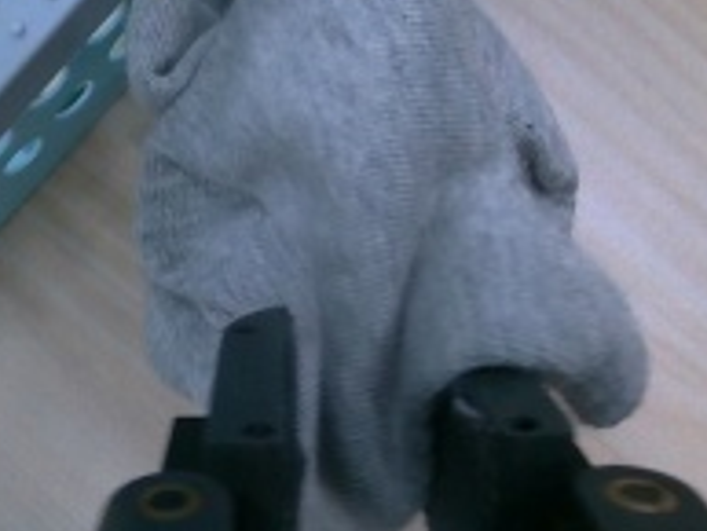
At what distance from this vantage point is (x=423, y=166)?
0.324 feet

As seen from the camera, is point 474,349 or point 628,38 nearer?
point 474,349

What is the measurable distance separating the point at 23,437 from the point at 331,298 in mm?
110

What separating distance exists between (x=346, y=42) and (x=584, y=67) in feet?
0.305

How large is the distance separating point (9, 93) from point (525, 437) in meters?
0.072

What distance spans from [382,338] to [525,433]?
2.6 cm

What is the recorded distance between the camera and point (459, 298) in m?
0.094

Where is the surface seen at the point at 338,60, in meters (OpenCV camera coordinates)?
(-0.002, -0.024, 0.097)

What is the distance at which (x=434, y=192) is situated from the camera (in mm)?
100

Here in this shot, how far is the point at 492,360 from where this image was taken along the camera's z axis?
9.1 cm

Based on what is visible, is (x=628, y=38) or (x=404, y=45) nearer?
(x=404, y=45)

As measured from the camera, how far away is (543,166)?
4.58 inches

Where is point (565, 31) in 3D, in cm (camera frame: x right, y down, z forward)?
(4.4, -4.9, 17.5)

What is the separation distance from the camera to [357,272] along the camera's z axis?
9.8cm

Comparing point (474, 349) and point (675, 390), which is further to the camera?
point (675, 390)

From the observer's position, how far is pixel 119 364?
17.5 centimetres

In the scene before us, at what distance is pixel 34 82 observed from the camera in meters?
0.100
